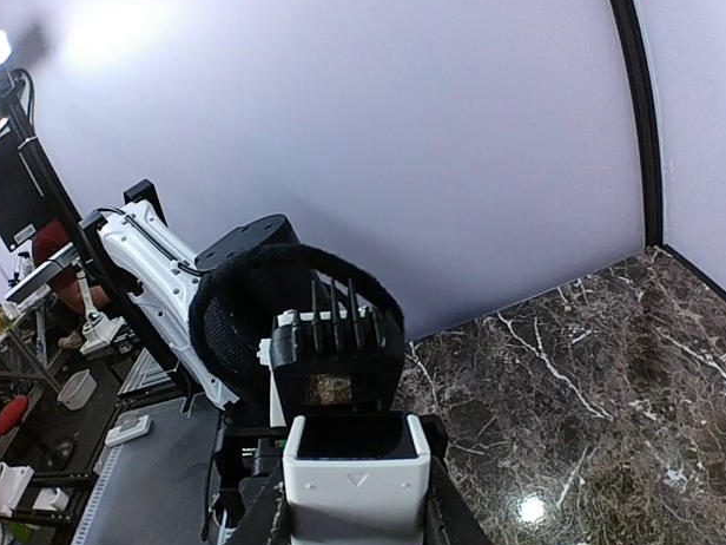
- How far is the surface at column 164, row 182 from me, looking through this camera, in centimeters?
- 59.0cm
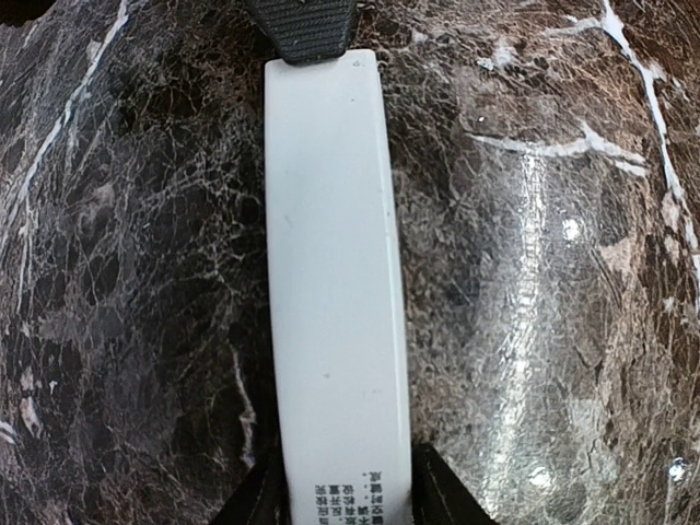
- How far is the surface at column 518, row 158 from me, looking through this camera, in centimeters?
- 10.5cm
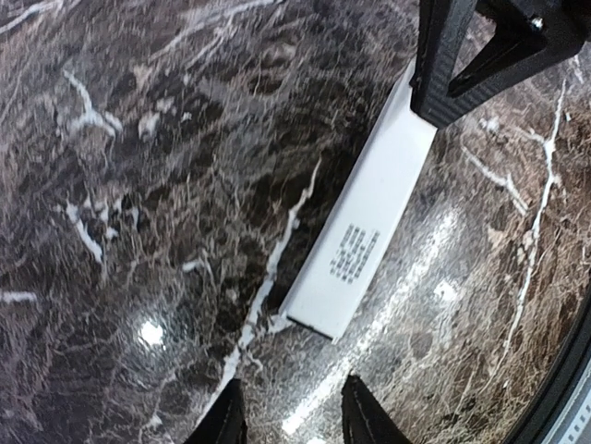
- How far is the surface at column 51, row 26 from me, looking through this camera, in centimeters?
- 16.0cm
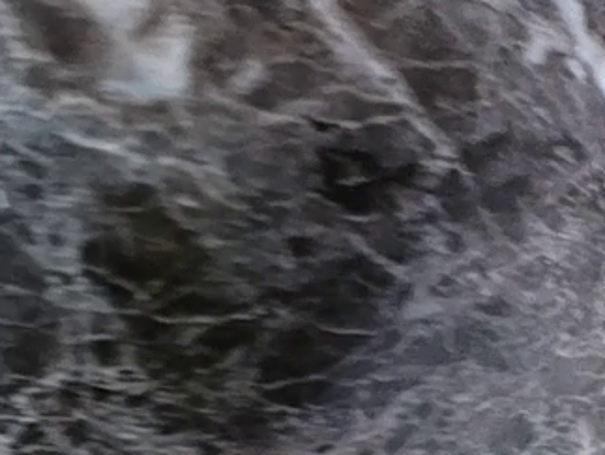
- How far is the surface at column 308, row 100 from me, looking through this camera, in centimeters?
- 7.3cm
